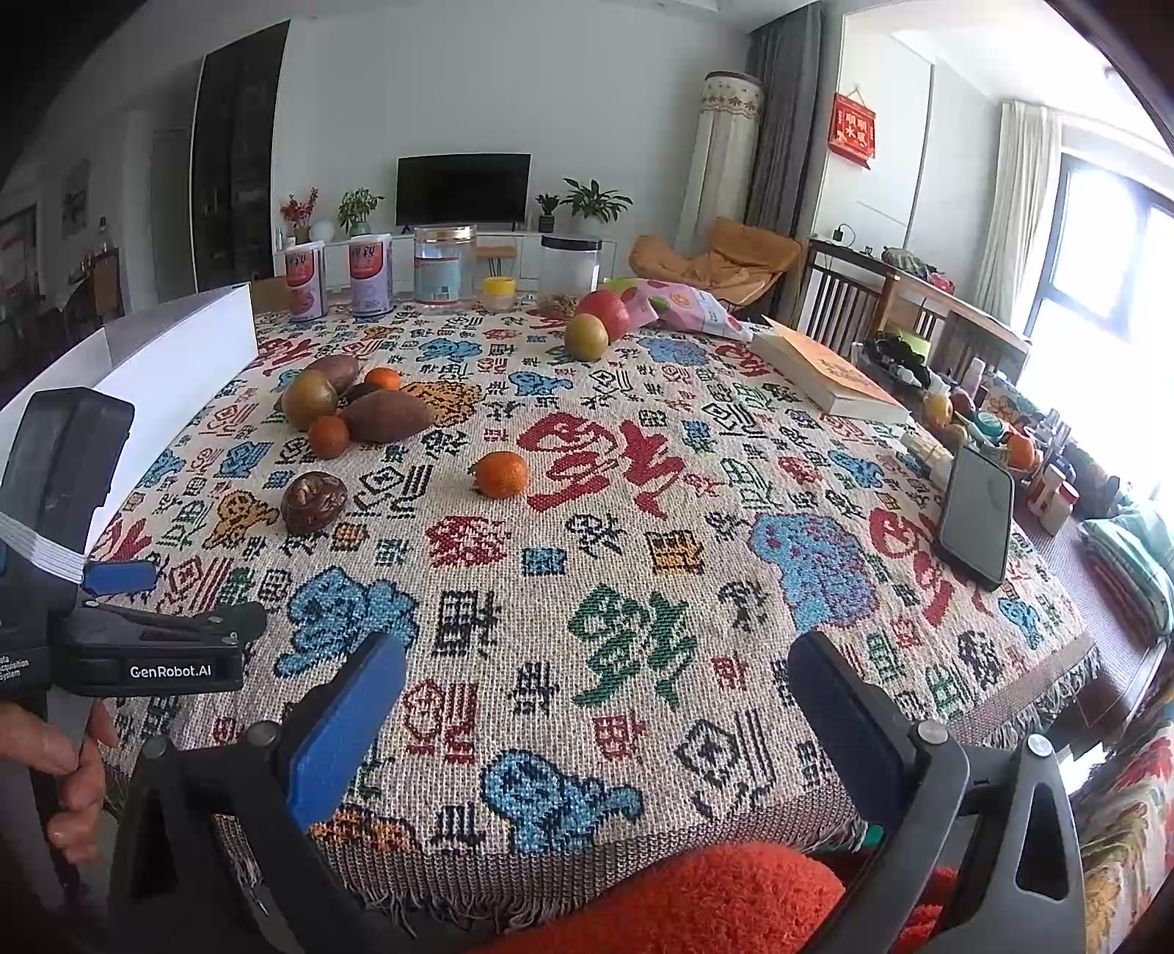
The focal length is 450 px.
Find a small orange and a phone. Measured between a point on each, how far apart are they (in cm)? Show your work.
Small orange: at (499, 475), depth ≈ 26.6 cm
Phone: at (972, 541), depth ≈ 27.4 cm
Difference in the image plane ≈ 37.2 cm
Depth difference = 27.4 − 26.6 = 0.8 cm
Straight-line distance = √(difference in the image plane² + depth difference²) = √(37.2² + 0.8²) = 37.2 cm
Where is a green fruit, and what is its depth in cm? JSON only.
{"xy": [585, 339], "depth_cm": 44.9}
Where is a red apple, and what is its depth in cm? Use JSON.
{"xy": [601, 303], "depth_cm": 48.4}
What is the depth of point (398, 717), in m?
0.159
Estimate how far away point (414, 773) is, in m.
0.142
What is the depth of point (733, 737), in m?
0.169
